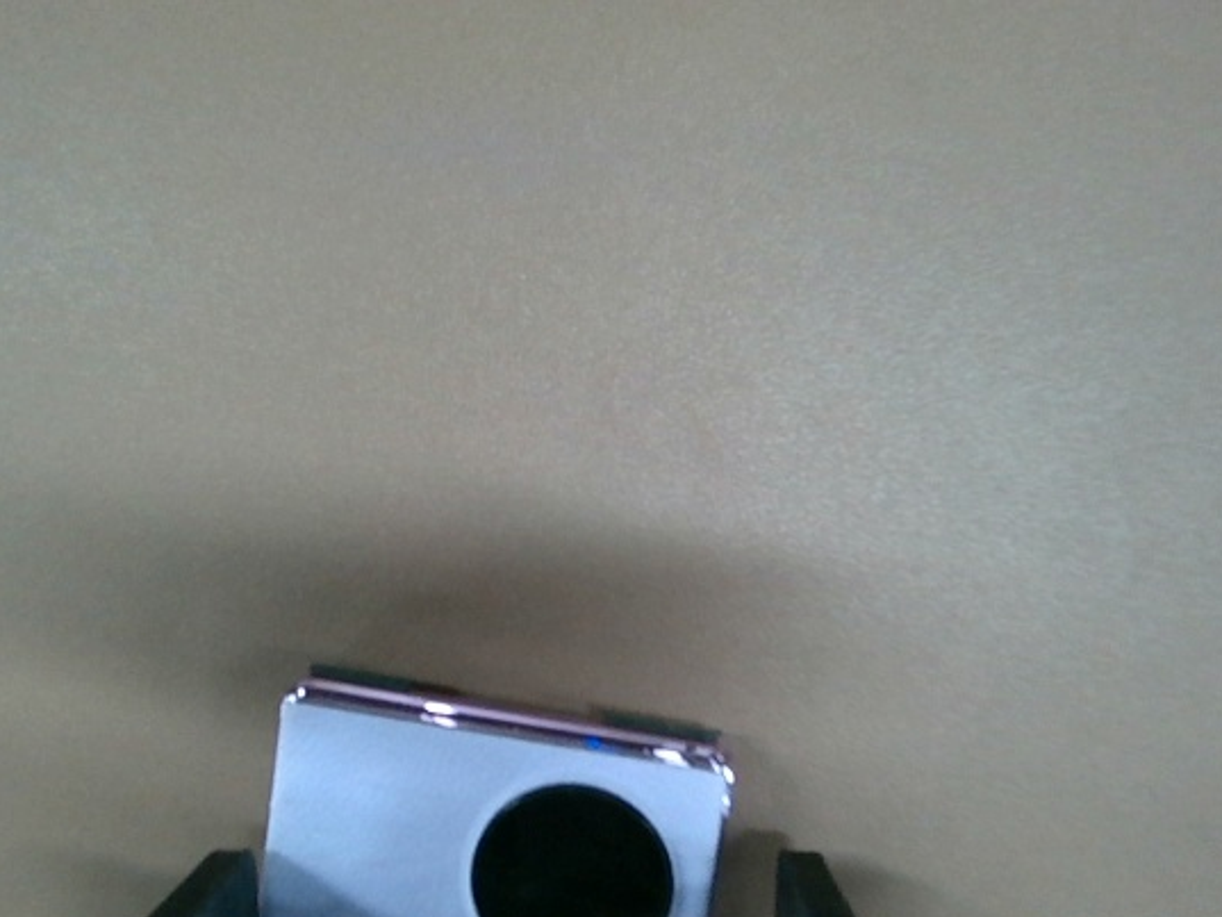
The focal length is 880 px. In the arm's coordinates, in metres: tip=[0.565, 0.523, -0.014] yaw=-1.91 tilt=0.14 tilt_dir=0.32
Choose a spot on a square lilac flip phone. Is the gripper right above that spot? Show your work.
Square lilac flip phone: at (374, 865)
Spot straight below the gripper: (525, 870)
Gap right in the image ≈ -0.021 m
Gap up in the image ≈ 0.008 m
Image right, in the arm's axes = (cos(yaw), sin(yaw)) = (cos(-1.91), sin(-1.91)) = (-0.333, -0.943)
Image up, in the arm's axes = (-sin(yaw), cos(yaw)) = (0.943, -0.333)
Move = gap right · image right + gap up · image up = -0.021 · (-0.333, -0.943) + 0.008 · (0.943, -0.333) = (0.015, 0.017) m
New position = tip + move = (0.565, 0.523) + (0.015, 0.017) = (0.580, 0.540) m
Length of the move = √(0.015² + 0.017²) = 0.023 m
Lined up (within 0.02 m)? 0.023 ≥ 0.02, so no
